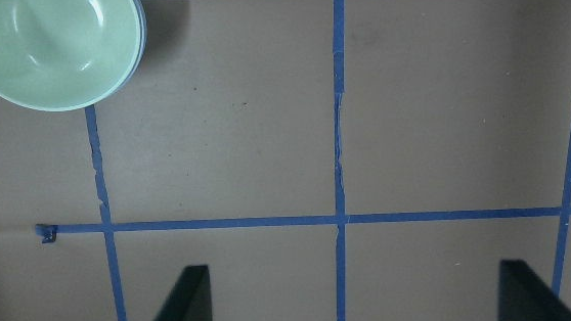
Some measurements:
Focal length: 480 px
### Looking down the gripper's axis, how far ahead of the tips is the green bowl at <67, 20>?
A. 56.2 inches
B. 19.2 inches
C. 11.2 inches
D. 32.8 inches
C.

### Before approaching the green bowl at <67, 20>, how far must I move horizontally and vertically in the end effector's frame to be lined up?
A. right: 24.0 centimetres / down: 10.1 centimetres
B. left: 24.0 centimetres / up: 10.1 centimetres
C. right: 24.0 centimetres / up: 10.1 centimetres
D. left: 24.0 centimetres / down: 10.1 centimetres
B.

